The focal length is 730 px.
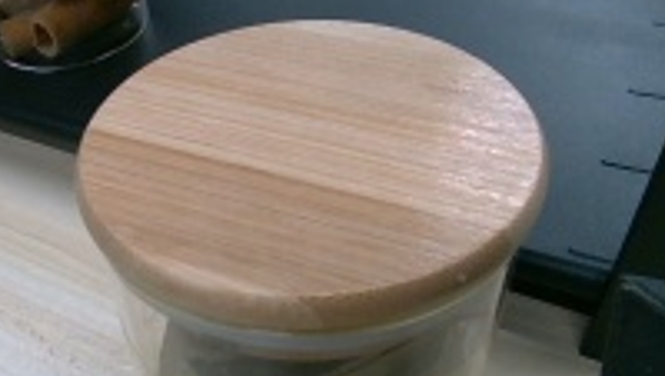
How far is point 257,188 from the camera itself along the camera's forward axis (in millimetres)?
95

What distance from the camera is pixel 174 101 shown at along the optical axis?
0.110 meters

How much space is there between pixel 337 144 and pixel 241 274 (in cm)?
2.7

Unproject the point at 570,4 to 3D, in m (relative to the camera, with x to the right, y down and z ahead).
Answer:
(0.083, -0.065, 0.285)

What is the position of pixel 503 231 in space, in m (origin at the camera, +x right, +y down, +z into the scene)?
(0.020, 0.005, 0.090)

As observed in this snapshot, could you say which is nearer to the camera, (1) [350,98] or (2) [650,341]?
(2) [650,341]

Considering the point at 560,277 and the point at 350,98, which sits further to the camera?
the point at 560,277

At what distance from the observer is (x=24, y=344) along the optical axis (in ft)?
0.579

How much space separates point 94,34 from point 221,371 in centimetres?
19.6

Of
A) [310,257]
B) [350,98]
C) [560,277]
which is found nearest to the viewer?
[310,257]

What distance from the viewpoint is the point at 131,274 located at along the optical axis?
8.8 centimetres

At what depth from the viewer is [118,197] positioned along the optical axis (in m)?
0.094

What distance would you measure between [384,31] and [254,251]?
55 mm

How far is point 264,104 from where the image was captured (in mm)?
109

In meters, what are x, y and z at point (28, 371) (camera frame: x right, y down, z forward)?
(-0.076, 0.046, 0.170)

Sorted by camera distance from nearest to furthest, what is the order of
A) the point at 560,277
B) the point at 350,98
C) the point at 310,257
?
the point at 310,257 → the point at 350,98 → the point at 560,277

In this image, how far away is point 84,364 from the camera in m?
0.172

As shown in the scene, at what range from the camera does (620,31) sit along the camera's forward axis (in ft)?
0.887

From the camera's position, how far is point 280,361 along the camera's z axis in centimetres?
8.8

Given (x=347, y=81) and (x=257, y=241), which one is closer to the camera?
(x=257, y=241)

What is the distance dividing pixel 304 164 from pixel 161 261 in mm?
24

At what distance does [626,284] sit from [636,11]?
0.697ft

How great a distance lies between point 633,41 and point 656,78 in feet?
0.077
